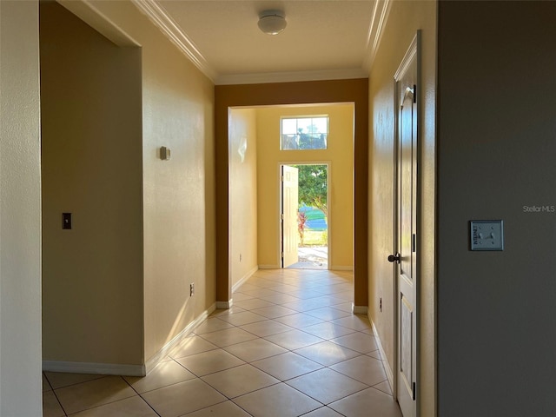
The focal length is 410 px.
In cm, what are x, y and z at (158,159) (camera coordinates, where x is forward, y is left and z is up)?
(313, 91, 38)

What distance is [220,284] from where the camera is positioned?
4.75 m

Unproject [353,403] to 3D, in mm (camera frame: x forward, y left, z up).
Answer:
(2525, -464, -1204)

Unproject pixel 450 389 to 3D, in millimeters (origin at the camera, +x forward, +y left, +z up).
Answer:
(1536, -647, -680)

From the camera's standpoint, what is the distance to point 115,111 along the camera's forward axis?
286 cm

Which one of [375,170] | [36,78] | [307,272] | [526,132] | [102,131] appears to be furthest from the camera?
[307,272]

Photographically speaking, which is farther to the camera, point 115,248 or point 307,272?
point 307,272

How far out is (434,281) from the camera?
1.57m

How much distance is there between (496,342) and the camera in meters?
1.51

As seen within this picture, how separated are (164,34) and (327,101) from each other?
1.92 metres

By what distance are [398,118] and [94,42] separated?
7.03ft

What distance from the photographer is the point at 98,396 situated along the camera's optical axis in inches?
103

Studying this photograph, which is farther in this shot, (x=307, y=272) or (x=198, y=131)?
(x=307, y=272)

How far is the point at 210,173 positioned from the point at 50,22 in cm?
206

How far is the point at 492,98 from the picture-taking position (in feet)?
4.93

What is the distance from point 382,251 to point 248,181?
12.2 feet

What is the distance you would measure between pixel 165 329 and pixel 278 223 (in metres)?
4.16

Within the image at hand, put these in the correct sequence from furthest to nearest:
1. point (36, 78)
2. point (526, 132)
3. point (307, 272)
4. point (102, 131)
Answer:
point (307, 272) → point (102, 131) → point (36, 78) → point (526, 132)

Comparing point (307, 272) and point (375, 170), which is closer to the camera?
point (375, 170)

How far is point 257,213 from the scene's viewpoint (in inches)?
289

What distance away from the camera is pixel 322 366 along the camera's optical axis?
3.09 metres

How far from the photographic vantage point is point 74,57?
2895mm

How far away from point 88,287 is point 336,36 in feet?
9.23
